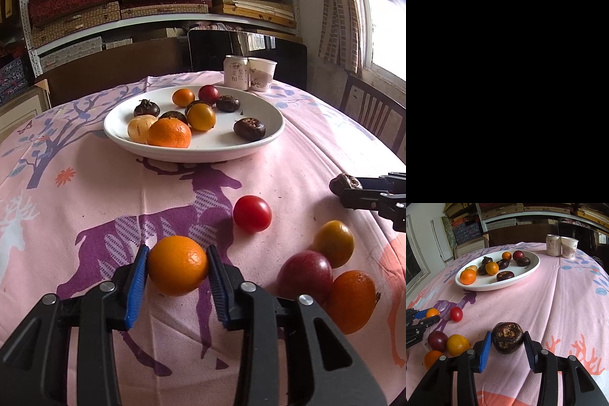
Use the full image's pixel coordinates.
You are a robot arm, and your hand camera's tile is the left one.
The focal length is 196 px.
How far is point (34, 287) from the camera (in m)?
0.126
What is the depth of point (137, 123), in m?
0.211
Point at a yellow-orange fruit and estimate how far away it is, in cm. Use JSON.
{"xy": [333, 243], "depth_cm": 10.2}
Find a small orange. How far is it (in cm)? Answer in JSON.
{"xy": [177, 264], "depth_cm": 9.8}
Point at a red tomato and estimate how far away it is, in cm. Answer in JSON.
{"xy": [251, 213], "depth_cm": 13.8}
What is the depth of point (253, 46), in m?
1.824
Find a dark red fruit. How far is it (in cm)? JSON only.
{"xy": [305, 273], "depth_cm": 8.7}
